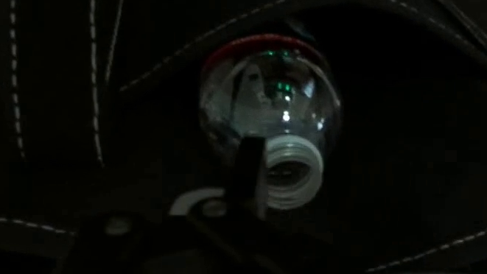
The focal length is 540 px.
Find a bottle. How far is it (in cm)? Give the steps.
Position in the image: (269, 96)
Edge pixels: (226, 162), (326, 62)
Size in pixels = √((326 − 226)² + (162 − 62)²) = 141 px
Real size ≈ 6.2 cm
Depth = focal length × real size / size in pixels = 540 × 6.2 / 141 = 23.7 cm
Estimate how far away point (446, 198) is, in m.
0.228
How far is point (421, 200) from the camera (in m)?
0.231
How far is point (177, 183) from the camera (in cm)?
21.2
